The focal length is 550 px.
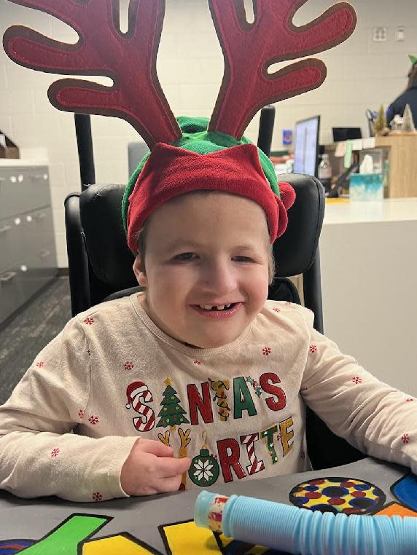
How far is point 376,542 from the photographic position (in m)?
0.46

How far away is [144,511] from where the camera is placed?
0.57m

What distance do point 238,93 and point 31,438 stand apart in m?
0.51

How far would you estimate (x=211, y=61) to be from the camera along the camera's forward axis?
502cm

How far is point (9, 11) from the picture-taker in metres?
4.88

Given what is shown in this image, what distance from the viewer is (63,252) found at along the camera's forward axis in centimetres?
525

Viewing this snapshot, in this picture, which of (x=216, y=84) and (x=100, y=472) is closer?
(x=100, y=472)

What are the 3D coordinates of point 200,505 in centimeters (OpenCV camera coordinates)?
(-1, 22, 53)

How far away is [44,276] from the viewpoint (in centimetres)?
481

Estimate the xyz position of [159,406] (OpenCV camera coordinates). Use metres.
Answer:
(-0.07, 0.19, 0.79)

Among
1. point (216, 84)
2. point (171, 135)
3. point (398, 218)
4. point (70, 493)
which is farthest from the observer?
point (216, 84)

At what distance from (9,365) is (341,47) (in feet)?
13.5

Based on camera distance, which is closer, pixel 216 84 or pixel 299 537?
pixel 299 537

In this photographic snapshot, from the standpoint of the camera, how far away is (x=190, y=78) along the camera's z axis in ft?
16.6

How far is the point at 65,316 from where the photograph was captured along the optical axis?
3868mm

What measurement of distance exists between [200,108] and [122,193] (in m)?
4.47

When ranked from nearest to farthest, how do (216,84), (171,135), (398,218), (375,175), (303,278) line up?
(171,135) → (303,278) → (398,218) → (375,175) → (216,84)

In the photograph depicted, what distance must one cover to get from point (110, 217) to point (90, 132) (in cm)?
21

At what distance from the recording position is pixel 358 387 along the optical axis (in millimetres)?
784

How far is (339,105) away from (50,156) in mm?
2749

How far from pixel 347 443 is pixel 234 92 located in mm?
533

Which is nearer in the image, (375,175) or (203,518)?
(203,518)

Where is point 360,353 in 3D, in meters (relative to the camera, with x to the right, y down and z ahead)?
(0.50, 0.25, 1.81)
